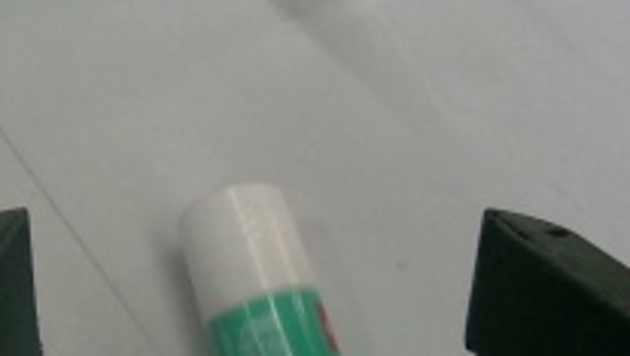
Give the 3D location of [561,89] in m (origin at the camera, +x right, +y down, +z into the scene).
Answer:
(0.067, -0.024, 0.201)

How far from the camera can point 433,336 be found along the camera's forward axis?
0.160 meters

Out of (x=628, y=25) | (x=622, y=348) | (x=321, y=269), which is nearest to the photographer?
(x=622, y=348)

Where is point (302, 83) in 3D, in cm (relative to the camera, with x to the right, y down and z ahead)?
(-0.4, -2.6, 18.6)

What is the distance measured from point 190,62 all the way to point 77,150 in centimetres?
4.1

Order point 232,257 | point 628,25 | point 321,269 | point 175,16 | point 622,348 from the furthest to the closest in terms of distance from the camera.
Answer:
point 628,25 → point 175,16 → point 321,269 → point 232,257 → point 622,348

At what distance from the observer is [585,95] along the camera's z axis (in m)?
0.201

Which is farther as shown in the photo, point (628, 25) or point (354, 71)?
point (628, 25)

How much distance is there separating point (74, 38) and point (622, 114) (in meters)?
0.153

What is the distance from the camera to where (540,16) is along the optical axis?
0.699 feet

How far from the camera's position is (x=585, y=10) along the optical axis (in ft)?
0.713

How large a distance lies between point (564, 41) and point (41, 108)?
0.494 ft

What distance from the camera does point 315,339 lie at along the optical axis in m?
0.127

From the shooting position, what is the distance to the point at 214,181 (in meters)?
0.167

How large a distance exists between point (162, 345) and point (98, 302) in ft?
0.059

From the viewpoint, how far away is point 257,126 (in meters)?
0.177

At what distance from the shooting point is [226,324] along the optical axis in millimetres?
128

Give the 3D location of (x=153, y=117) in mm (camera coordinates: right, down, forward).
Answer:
(-43, -16, 173)

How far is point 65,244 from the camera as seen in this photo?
15.2 centimetres

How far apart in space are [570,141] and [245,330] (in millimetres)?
112

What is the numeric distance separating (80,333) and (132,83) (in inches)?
2.75

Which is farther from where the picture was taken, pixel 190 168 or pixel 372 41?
pixel 372 41

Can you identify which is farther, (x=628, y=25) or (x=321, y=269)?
(x=628, y=25)
